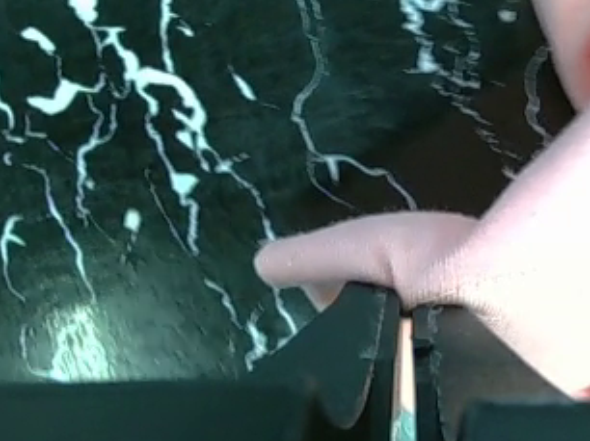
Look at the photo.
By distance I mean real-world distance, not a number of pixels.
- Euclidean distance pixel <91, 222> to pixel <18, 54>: 6.1cm.
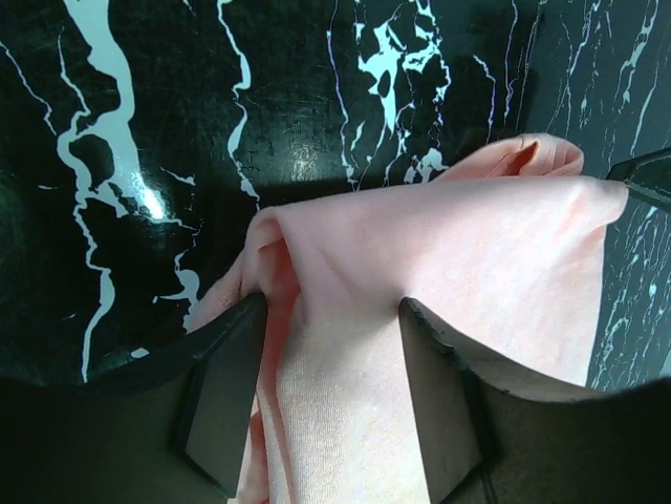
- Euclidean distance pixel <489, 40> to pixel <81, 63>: 16.6cm.
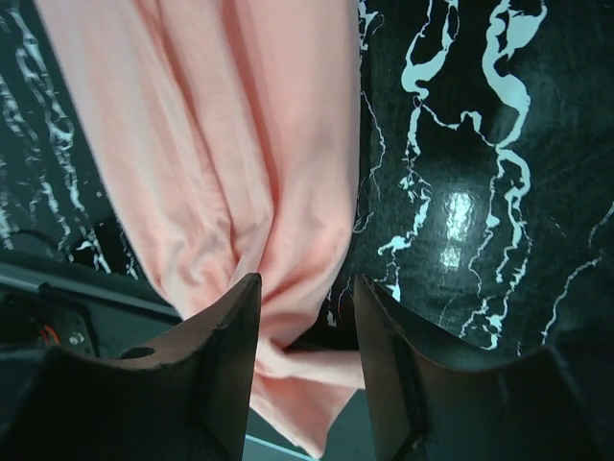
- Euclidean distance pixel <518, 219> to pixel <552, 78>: 7.4cm.
